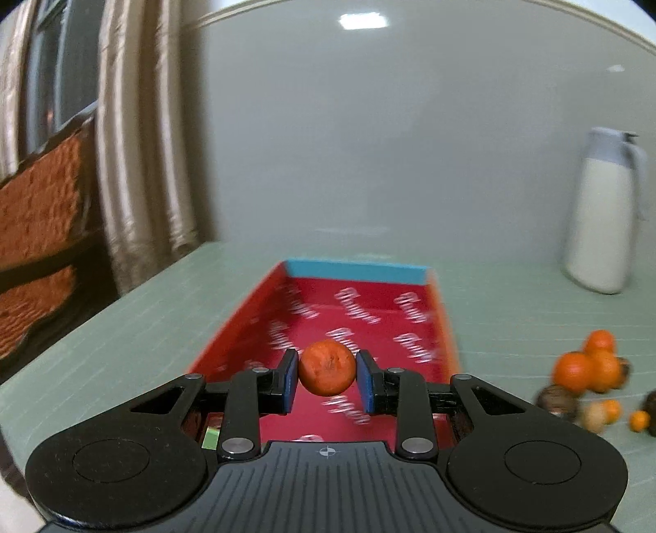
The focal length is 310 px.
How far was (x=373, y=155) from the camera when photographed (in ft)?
1.661

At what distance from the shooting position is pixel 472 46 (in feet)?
1.201

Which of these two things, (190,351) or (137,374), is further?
(190,351)

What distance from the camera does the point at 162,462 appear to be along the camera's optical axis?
0.049 m

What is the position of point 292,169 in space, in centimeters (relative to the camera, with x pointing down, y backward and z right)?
(-21.7, -56.1, -6.5)

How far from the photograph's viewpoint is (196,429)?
7.4 cm

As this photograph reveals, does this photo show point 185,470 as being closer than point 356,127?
Yes

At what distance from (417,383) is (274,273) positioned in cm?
24.5

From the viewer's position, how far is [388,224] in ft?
1.799

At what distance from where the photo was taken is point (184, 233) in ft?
2.000

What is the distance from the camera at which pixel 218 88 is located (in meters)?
0.529

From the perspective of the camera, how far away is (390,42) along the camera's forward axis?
0.408 m

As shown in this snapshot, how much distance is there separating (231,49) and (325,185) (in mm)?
375

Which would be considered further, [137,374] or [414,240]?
[414,240]

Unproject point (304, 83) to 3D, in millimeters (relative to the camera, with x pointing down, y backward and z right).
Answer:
(-371, -484, -42)

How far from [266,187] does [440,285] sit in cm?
39.0

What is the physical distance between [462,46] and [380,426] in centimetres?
57.2
